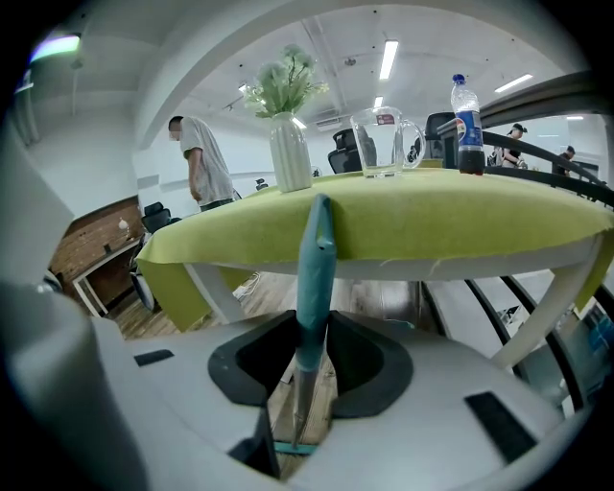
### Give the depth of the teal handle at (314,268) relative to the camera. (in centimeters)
~8.1 cm

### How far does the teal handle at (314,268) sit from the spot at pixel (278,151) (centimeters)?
~19.7 cm

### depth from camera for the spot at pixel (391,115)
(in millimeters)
~141 mm

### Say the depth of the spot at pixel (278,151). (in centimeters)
~19.7 cm

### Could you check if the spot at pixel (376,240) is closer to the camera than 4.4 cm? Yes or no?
No

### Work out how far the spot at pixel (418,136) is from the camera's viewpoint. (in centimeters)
~16.3 cm

